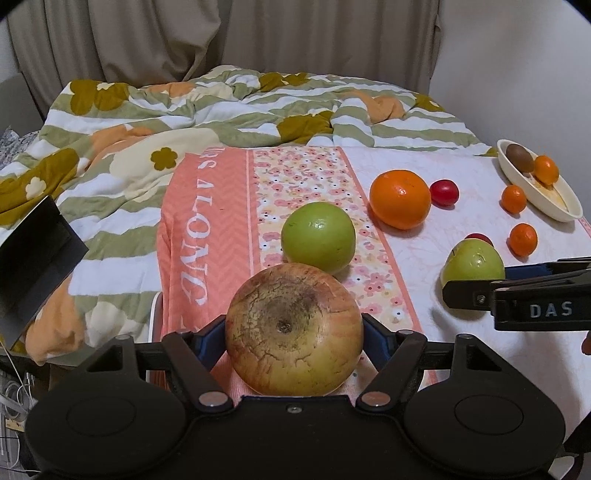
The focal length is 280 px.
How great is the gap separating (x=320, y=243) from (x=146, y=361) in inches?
4.82

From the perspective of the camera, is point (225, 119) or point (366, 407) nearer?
point (366, 407)

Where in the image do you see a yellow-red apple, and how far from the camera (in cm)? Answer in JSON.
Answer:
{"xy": [294, 332], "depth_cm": 11.3}

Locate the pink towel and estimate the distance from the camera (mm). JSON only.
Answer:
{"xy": [207, 236], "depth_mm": 217}

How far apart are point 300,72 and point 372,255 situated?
1.35 m

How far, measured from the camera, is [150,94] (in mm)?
710

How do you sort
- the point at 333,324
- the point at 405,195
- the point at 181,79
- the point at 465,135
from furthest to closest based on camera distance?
the point at 181,79 → the point at 465,135 → the point at 405,195 → the point at 333,324

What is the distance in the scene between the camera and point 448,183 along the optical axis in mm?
256

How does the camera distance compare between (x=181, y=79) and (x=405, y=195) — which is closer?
(x=405, y=195)

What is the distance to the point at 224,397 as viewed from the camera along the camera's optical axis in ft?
0.20

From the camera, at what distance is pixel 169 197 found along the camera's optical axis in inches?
9.20

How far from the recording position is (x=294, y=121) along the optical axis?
2.282 ft

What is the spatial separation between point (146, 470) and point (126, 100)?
0.98m

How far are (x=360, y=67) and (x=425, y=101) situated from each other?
465mm

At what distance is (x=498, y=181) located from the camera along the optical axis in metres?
0.32

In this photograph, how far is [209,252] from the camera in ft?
0.69

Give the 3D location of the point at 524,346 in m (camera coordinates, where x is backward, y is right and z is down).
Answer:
(-0.167, 0.199, 0.077)

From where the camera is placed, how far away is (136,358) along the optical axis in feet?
0.25

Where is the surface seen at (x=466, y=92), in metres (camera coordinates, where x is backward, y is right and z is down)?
(-0.922, 0.793, -0.761)
